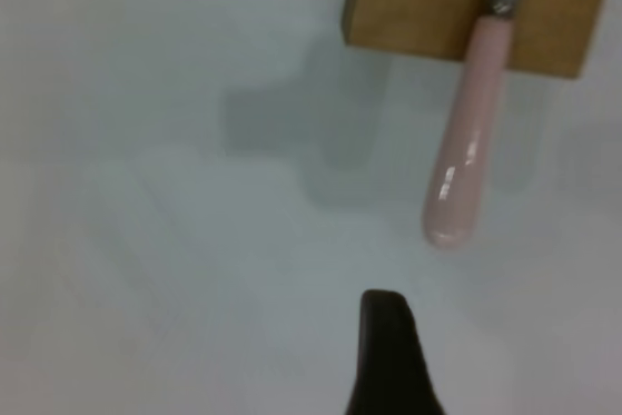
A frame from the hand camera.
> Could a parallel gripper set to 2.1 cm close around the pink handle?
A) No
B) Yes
B
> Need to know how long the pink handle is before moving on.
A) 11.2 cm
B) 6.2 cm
B
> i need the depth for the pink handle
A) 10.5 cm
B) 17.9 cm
B
